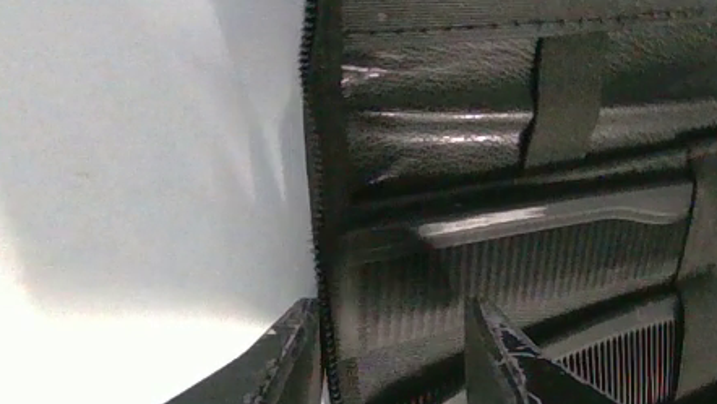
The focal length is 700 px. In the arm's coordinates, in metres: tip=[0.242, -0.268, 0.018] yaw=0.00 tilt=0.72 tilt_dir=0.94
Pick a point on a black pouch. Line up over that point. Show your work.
Black pouch: pixel (638, 25)
Where the gripper would land: (391, 314)
Gap right in the image ~ 0.061 m
Gap up in the image ~ 0.059 m
Image right, in the arm's axes = (cos(yaw), sin(yaw)) = (cos(0.00), sin(0.00)) = (1.000, 0.000)
Image up, in the arm's axes = (-sin(yaw), cos(yaw)) = (0.000, 1.000)
Move = gap right * image right + gap up * image up = 0.061 * (1.000, 0.000) + 0.059 * (0.000, 1.000) = (0.061, 0.059) m
Target = tip + move = (0.242, -0.268) + (0.061, 0.059) = (0.303, -0.209) m
Distance to move = sqrt(0.061**2 + 0.059**2) = 0.085 m
Lined up before the move (within 0.02 m)? 0.085 >= 0.02, so no
